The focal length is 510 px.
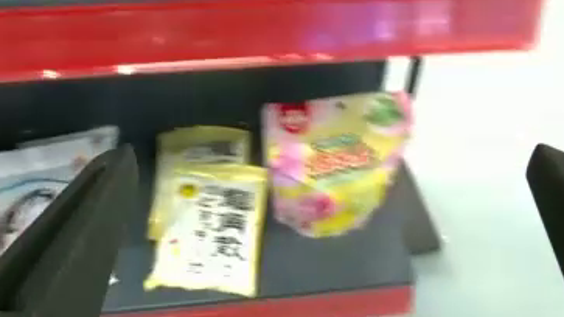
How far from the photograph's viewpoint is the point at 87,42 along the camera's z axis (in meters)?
0.301

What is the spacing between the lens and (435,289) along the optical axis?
3.990 ft

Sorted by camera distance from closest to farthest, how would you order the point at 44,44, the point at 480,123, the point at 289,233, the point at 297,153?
1. the point at 44,44
2. the point at 297,153
3. the point at 289,233
4. the point at 480,123

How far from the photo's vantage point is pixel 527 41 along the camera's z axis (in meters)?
0.336

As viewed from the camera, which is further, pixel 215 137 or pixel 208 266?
pixel 215 137

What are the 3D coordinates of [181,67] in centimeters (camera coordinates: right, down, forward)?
(-6.0, -5.4, 31.4)

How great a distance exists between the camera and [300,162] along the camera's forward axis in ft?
1.965

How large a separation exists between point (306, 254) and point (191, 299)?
0.522ft

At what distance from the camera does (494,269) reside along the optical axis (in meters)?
1.262

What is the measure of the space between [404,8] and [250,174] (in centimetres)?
44.9

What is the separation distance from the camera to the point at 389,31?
32.1 centimetres

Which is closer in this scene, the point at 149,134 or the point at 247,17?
the point at 247,17

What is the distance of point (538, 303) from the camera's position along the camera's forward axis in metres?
1.218

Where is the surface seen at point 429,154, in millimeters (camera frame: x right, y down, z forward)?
(444, -10, 1528)

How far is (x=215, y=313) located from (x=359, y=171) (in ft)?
0.818

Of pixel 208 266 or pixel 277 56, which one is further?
pixel 208 266

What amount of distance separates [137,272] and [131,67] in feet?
1.322

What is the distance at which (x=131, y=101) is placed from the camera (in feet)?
2.504

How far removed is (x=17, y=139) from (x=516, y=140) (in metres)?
1.387

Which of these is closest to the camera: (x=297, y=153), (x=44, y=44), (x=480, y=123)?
(x=44, y=44)

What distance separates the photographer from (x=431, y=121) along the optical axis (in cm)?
161.0

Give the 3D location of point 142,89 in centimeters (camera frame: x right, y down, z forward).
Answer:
(-20.0, -9.9, 74.8)

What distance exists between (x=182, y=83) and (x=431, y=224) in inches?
31.59
